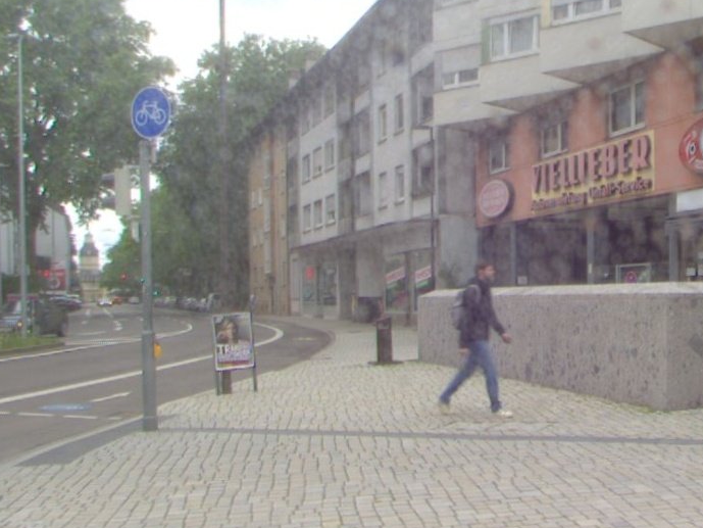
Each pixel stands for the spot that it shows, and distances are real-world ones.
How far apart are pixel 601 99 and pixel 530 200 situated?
5.47m

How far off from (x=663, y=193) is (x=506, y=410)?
558 inches

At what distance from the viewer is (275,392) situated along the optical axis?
636 inches

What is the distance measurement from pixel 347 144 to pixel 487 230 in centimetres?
1716

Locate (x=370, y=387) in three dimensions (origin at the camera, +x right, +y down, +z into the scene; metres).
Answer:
(0.34, 1.87, 15.90)

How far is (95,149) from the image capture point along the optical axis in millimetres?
79282

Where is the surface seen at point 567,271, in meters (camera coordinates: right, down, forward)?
(8.25, 0.27, 37.38)

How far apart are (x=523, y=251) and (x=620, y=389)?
2134cm

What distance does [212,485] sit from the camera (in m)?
8.44

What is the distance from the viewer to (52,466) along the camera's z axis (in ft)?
32.8

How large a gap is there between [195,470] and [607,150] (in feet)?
65.6

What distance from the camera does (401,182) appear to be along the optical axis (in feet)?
139

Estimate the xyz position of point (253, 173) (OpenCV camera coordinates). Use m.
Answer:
(-7.25, -6.70, 79.59)

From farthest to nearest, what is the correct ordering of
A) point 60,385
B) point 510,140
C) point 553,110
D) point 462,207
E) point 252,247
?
1. point 252,247
2. point 462,207
3. point 510,140
4. point 553,110
5. point 60,385

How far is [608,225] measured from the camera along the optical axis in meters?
28.1

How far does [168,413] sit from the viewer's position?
47.7 feet

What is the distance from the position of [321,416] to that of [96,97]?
69147 mm

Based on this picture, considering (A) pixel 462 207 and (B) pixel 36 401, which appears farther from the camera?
(A) pixel 462 207

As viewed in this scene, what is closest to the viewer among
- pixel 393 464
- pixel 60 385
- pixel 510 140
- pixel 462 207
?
pixel 393 464

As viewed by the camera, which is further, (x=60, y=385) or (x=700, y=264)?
(x=700, y=264)

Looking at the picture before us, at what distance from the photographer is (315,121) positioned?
5834 cm

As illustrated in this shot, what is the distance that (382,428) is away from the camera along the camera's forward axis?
11275mm

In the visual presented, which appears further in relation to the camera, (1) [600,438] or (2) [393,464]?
(1) [600,438]
